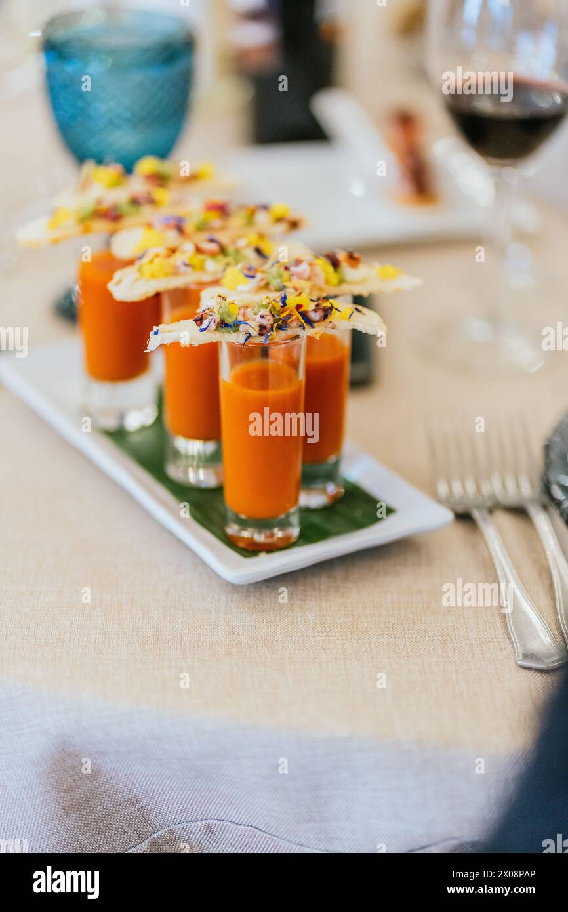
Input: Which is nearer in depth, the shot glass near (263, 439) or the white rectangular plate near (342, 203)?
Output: The shot glass.
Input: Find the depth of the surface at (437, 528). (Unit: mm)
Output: 737 millimeters.
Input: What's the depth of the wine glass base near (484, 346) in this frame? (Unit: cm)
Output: 91.9 centimeters.
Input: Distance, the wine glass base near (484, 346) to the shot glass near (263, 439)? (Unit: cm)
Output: 26.6 centimeters.
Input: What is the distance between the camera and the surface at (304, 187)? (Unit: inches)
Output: 43.6 inches.
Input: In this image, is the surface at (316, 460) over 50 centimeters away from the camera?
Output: Yes.
